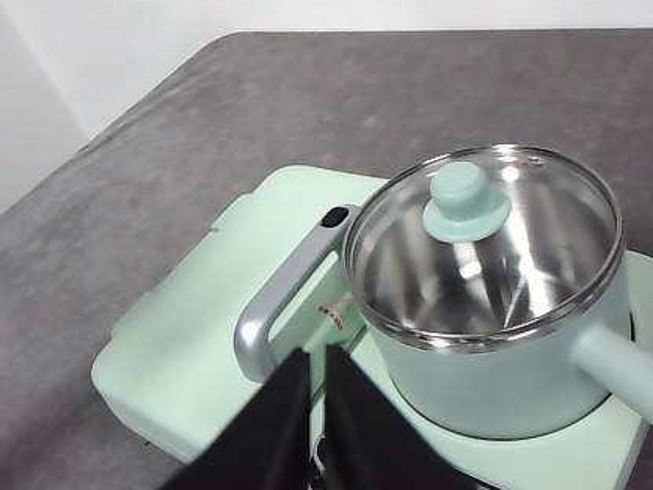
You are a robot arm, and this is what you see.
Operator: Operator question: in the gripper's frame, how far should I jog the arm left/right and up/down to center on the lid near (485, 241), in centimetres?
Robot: right by 9.9 centimetres, down by 9.7 centimetres
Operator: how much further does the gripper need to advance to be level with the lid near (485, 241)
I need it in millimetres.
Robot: roughly 268 millimetres
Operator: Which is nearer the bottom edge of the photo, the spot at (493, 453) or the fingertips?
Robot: the spot at (493, 453)
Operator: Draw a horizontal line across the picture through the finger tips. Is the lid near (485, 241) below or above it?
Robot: above
